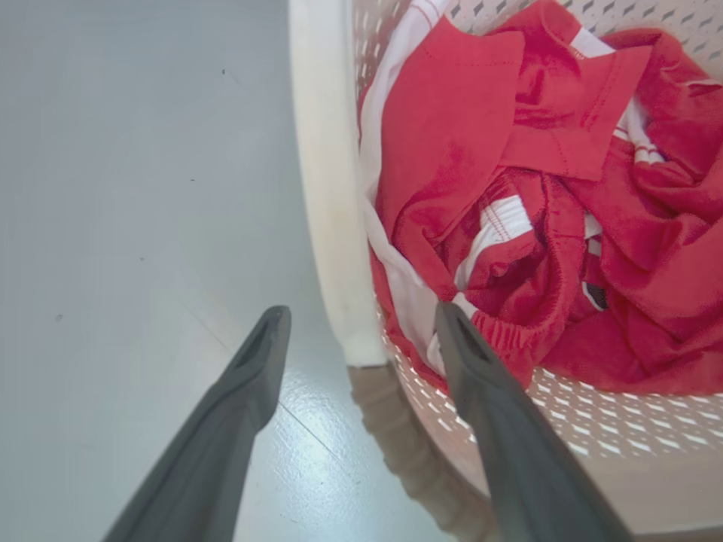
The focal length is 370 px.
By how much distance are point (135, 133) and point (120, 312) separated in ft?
0.31

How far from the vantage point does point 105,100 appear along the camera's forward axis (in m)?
0.20

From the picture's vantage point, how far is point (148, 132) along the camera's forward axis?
0.20 meters

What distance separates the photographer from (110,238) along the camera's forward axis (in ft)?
0.63

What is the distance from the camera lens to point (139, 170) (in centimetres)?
19.6

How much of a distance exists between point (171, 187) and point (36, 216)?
66 millimetres

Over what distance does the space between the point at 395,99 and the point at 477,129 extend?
38 mm

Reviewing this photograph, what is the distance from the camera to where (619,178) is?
17.6cm

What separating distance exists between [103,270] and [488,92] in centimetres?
20.3

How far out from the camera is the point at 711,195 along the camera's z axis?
0.15m

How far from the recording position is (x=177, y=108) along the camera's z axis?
0.662 ft

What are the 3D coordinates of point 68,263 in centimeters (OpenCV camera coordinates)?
(-14.8, -0.4, 18.6)

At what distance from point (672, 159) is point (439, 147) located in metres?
0.12

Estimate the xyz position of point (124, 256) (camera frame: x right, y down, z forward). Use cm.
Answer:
(-12.2, -0.7, 19.1)

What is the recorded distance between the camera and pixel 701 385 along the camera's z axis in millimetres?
153

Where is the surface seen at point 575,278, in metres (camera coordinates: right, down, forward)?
(0.102, 0.004, 0.173)

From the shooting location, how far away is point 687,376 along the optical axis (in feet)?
0.51

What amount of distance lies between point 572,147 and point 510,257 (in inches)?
2.26
